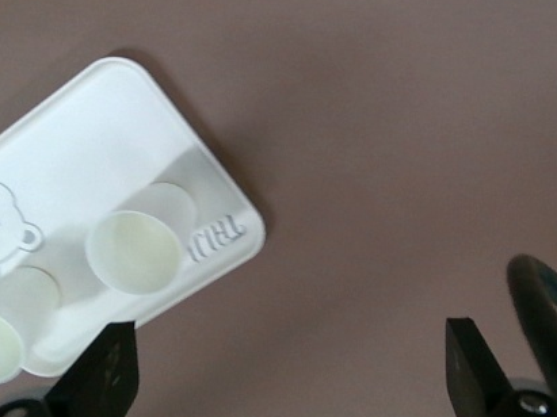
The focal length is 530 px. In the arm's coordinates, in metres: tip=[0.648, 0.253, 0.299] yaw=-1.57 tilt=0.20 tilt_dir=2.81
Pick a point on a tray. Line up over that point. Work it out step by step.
Tray: at (92, 148)
Where the gripper would land: (332, 101)
Error right in the picture ≈ -0.214 m
Error up in the picture ≈ -0.042 m
Picture right, in the arm's axes = (cos(yaw), sin(yaw)) = (cos(-1.57), sin(-1.57)) = (0.001, -1.000)
Picture up, in the arm's axes = (-sin(yaw), cos(yaw)) = (1.000, 0.001)
Move = error right × picture right + error up × picture up = -0.214 × (0.001, -1.000) + (-0.042) × (1.000, 0.001) = (-0.042, 0.214) m
Target = tip + move = (0.648, 0.253) + (-0.042, 0.214) = (0.606, 0.467) m
Length of the move = √((-0.042)² + 0.214²) = 0.218 m
Lined up already (within 0.02 m)? 0.218 ≥ 0.02, so no
